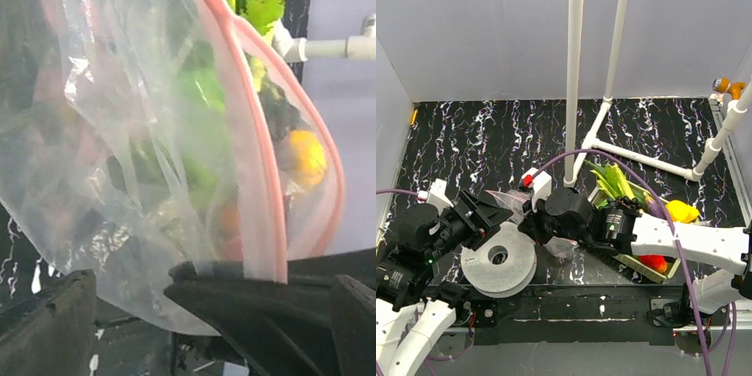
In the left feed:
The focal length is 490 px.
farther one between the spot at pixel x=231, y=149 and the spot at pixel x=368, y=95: The spot at pixel x=368, y=95
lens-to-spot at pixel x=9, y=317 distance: 10.4 centimetres
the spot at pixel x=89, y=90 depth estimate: 19.5 centimetres
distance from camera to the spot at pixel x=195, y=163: 18.4 centimetres
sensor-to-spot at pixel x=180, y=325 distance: 21.1 centimetres
